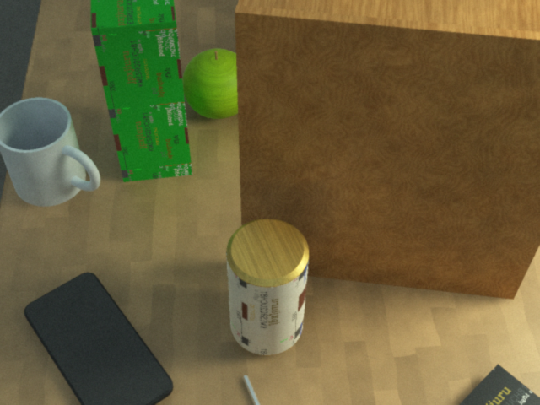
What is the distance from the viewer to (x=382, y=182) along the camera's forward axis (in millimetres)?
631

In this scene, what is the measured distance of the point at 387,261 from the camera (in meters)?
0.716

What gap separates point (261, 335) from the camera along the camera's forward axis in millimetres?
665

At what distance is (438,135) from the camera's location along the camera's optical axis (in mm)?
581

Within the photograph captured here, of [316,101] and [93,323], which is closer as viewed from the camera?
[316,101]

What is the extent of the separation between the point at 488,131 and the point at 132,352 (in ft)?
1.168

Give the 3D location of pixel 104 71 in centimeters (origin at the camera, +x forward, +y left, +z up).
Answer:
(70.0, 14.8, 11.7)

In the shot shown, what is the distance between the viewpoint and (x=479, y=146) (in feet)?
1.917

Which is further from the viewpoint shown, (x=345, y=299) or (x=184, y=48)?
(x=184, y=48)

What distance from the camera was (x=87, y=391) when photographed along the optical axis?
2.186 feet

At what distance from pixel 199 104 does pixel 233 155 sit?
66 mm

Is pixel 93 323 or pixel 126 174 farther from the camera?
pixel 126 174

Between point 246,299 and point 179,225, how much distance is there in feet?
0.601

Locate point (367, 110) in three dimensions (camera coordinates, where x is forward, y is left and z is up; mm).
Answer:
(570, -71, 67)

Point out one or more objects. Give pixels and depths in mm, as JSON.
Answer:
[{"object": "mug", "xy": [49, 164], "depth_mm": 755}, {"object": "box", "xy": [143, 86], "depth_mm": 721}]

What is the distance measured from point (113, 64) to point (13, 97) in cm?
138.4

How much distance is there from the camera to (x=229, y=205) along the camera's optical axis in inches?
31.63

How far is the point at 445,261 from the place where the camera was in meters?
0.703
